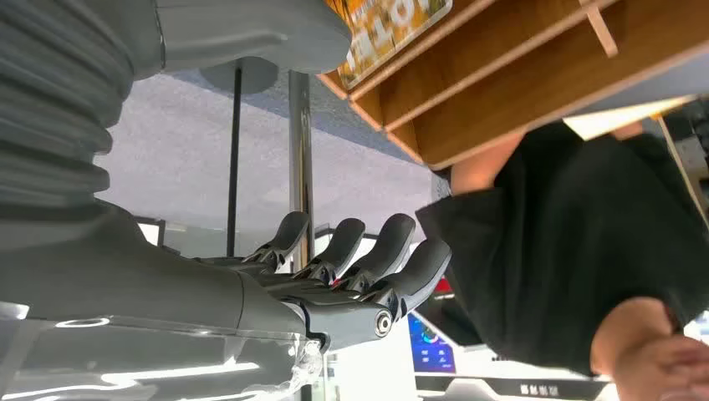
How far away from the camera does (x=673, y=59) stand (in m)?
0.115

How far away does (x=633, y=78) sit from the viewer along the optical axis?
12.2 centimetres
